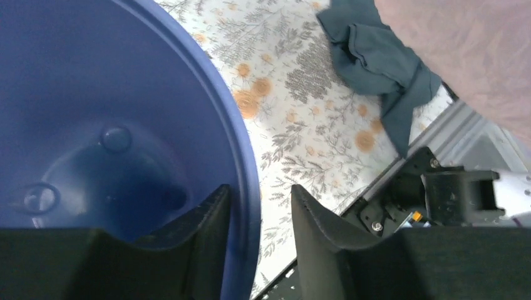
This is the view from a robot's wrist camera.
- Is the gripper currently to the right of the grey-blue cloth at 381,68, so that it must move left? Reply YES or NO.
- NO
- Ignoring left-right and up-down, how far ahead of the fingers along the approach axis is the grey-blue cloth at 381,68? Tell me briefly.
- Estimated 30.9 cm.
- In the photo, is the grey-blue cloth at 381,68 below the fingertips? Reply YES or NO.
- NO.
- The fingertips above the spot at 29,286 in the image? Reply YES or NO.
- YES.
